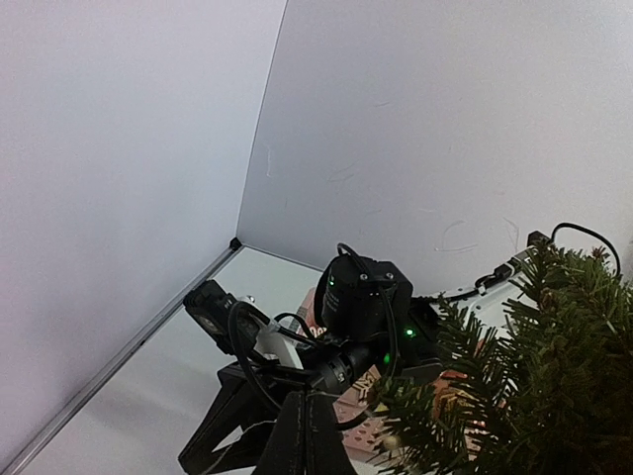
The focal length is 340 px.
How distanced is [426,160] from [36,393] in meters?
0.733

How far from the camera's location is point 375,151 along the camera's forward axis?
66.4 cm

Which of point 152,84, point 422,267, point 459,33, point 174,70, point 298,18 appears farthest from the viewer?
point 422,267

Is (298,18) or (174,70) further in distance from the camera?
(298,18)

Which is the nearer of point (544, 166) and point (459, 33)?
point (459, 33)

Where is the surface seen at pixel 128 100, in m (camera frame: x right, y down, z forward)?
(-0.183, -0.134, 0.293)

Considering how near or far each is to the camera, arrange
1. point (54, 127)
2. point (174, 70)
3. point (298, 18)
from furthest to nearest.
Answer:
1. point (298, 18)
2. point (174, 70)
3. point (54, 127)

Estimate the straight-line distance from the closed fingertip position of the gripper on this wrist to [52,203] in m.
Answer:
0.277

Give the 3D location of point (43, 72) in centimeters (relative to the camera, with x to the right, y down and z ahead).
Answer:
(-20.1, -12.1, 18.1)

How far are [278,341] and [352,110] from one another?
1.772ft

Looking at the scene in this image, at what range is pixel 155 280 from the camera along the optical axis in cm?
46.2

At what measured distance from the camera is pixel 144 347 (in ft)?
1.324

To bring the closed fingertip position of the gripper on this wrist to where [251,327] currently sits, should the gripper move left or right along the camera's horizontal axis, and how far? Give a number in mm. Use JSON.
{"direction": "left", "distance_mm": 37}

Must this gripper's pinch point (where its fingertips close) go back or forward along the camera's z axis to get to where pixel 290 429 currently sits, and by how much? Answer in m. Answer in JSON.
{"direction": "back", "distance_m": 0.023}

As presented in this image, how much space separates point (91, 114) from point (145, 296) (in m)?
0.281

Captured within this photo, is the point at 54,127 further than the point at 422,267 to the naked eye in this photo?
No

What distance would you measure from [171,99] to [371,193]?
0.452 m

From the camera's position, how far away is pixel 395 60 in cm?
59.2

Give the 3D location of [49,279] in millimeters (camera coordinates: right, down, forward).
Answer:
(-243, 45, 252)

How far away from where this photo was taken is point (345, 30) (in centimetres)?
58.7

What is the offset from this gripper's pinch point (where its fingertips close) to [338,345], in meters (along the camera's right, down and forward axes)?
(0.026, 0.039, 0.168)

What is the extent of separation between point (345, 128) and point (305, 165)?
0.384 feet

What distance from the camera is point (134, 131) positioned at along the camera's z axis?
12.62 inches

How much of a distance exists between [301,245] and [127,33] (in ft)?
1.916

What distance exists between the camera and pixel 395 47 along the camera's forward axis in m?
0.582

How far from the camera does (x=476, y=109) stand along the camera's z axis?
59.0 cm

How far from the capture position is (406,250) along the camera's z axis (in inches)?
28.45
